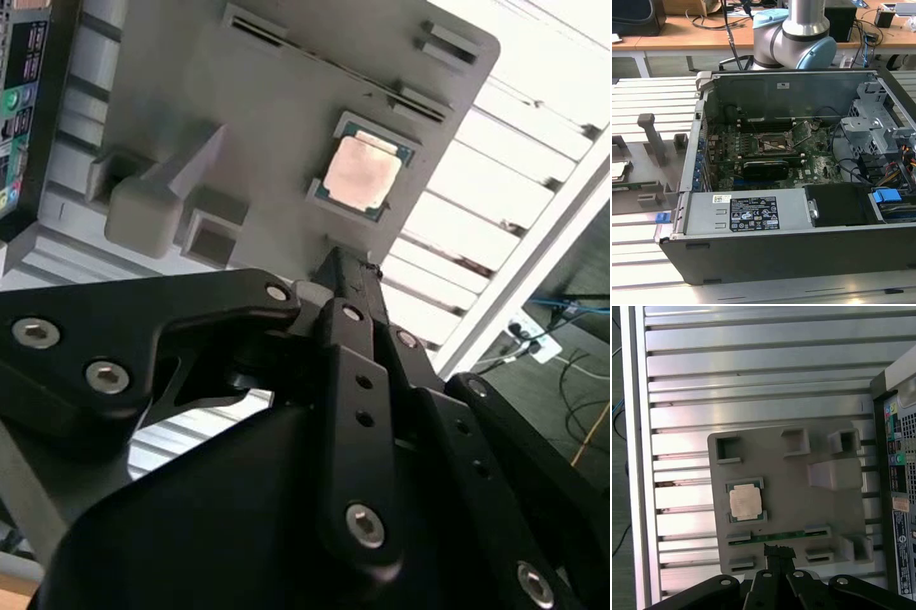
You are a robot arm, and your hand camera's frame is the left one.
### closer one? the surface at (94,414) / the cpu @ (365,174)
The surface at (94,414) sits closer.

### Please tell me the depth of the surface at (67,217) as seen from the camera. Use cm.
Roughly 38.4 centimetres from the viewpoint.

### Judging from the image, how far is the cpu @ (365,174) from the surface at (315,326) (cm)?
About 23.2 centimetres.

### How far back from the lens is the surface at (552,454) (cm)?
The surface at (552,454) sits about 10.8 centimetres away.

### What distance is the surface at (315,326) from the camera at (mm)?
Looks like 122 millimetres.

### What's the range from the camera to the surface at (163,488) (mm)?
I'd say 66 millimetres.

